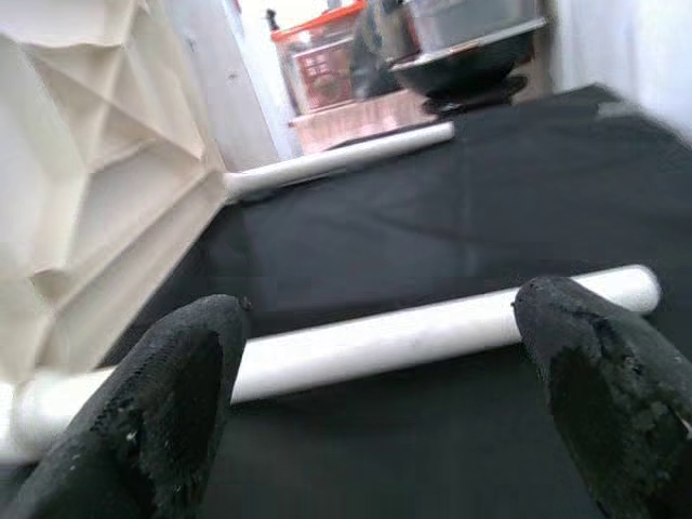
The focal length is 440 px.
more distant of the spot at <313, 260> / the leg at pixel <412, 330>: The spot at <313, 260>.
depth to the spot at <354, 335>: 242 mm.
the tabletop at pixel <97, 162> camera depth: 388 mm.
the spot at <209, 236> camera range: 586 mm.
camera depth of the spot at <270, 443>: 235 mm.
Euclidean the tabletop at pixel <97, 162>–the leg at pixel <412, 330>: 321 mm.
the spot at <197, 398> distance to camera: 72 mm.
